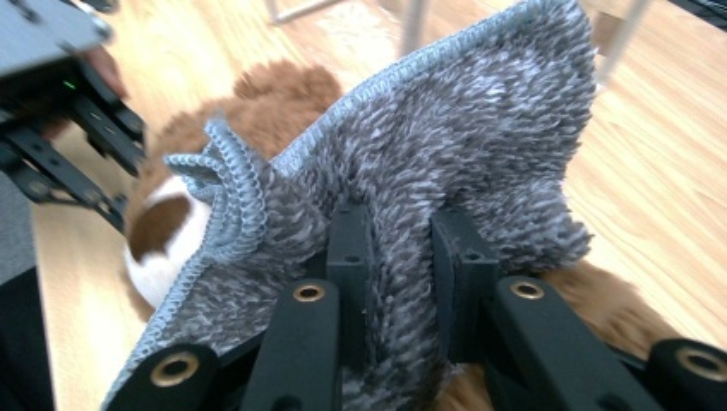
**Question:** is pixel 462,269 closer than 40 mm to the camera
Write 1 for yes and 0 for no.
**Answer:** 0

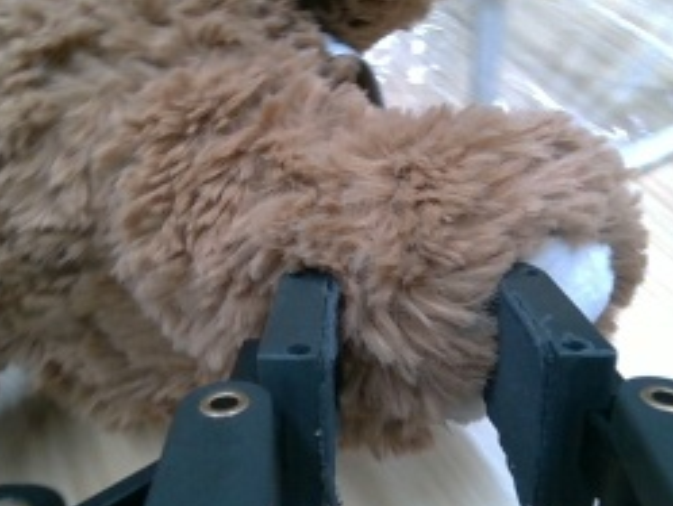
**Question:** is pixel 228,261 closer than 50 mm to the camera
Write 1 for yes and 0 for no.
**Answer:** 0

